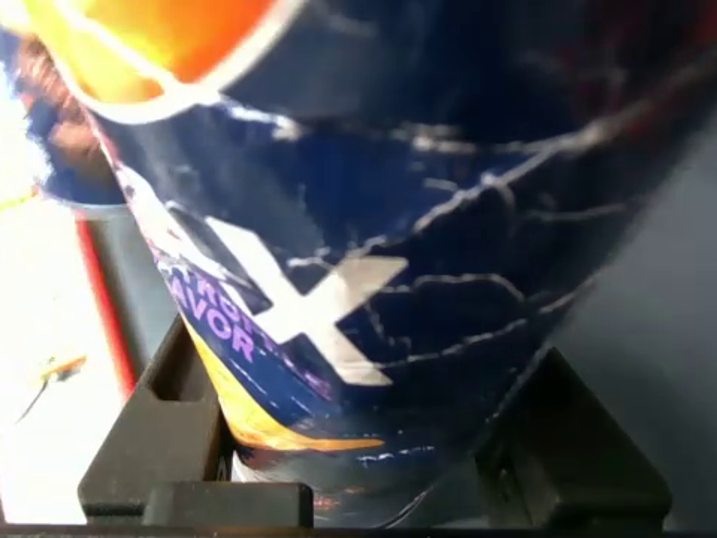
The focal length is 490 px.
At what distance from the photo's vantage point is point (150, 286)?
0.220 metres

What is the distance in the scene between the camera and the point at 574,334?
8.71 inches

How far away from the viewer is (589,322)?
0.738ft

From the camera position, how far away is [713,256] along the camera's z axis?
0.799ft

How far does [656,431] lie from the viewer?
0.196m

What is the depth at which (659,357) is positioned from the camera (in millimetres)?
215

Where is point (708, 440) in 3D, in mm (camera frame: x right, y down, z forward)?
(130, 64, 195)

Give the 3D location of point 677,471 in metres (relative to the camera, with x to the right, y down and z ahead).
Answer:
(0.115, 0.073, 0.188)

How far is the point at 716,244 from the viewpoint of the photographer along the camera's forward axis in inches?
9.69

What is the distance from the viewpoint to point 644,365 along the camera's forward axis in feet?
0.698

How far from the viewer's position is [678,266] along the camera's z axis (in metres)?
0.242
